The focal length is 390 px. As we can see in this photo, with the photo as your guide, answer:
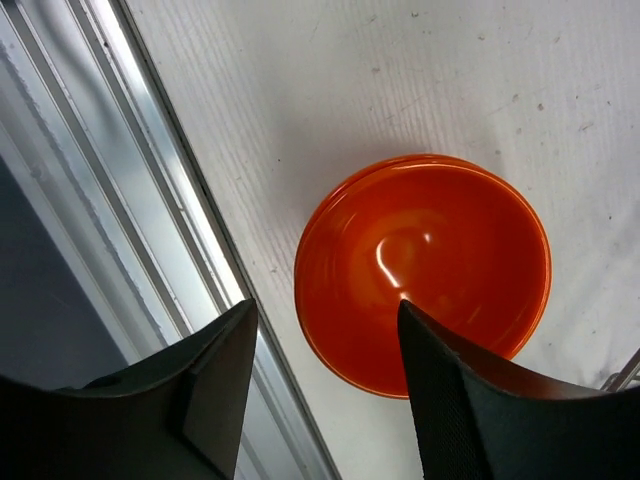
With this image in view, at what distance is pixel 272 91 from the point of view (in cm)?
20.3

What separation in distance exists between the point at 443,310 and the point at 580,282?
10.4cm

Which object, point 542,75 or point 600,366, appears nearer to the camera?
point 542,75

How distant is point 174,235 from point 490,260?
0.170 meters

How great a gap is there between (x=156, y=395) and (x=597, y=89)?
0.251m

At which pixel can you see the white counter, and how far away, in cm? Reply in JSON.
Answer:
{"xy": [450, 70], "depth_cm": 20.3}

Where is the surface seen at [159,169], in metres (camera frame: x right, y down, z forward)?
(-0.090, -0.041, 0.209)

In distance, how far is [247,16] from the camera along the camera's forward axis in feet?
0.626

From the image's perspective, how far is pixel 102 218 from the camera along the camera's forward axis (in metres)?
0.216

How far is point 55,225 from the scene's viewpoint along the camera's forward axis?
0.215m

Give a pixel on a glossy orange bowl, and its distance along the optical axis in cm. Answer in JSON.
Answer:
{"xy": [420, 271], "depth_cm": 21.7}

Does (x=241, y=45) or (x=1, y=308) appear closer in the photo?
(x=241, y=45)

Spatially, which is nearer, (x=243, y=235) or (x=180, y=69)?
(x=180, y=69)

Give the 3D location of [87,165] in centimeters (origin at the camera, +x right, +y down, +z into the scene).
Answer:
(-12.7, -4.3, 20.6)

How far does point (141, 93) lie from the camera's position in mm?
196

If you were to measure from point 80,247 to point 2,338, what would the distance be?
3.44 inches

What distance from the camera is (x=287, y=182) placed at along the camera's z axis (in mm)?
218

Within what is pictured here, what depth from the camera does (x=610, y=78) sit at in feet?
0.682

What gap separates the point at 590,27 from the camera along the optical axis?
199 millimetres
